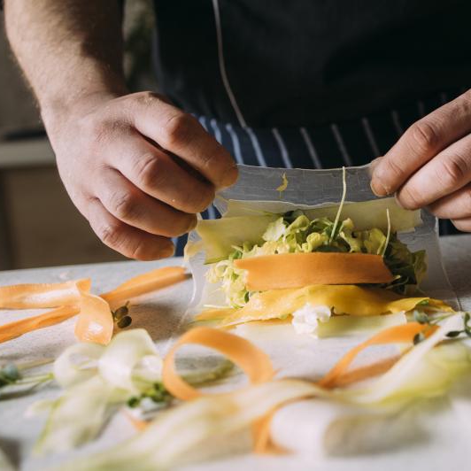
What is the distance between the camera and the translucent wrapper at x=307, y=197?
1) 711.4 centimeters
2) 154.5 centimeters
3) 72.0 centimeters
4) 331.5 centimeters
3)
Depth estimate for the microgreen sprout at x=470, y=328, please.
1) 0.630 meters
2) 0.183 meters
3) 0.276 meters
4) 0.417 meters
1)
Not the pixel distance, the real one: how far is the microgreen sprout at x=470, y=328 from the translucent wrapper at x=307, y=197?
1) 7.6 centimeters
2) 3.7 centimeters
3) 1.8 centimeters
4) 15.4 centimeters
4)
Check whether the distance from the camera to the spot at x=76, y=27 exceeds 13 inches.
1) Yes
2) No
1)
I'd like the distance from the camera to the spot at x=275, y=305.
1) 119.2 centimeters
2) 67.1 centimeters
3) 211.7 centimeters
2)
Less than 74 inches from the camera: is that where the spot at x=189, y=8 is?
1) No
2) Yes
2)
